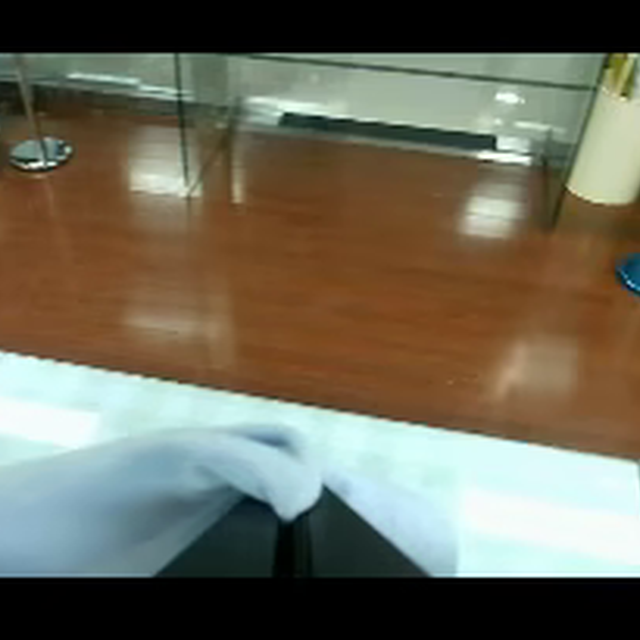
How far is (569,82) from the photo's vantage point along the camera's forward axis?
4.992 ft

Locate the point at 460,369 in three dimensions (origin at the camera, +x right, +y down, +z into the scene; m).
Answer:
(0.200, 0.072, 1.030)

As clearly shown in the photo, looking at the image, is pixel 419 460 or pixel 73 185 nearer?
pixel 419 460

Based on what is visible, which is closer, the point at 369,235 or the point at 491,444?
the point at 491,444

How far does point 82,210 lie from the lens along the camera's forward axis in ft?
4.381

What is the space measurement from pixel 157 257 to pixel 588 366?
708mm

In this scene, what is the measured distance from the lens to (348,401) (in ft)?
3.210

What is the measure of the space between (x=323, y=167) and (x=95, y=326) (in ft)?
2.021

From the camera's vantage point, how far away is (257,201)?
4.478ft

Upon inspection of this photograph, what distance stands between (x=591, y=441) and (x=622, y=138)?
0.654m

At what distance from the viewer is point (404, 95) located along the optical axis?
5.238ft

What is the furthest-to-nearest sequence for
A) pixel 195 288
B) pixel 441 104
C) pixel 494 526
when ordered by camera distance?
1. pixel 441 104
2. pixel 195 288
3. pixel 494 526

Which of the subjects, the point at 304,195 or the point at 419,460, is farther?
the point at 304,195

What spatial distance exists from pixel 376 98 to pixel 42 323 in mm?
910

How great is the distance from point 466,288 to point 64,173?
2.778 ft

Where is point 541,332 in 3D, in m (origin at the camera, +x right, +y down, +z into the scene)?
(0.333, 0.019, 1.099)

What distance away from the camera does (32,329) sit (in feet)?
3.532

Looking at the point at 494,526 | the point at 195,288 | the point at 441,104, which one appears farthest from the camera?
the point at 441,104

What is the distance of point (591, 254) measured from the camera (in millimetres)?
1264

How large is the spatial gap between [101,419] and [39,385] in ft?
0.374

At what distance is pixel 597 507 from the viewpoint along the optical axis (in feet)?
2.794

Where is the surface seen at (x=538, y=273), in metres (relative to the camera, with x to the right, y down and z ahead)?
(0.361, -0.077, 1.213)

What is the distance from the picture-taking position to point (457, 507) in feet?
2.761
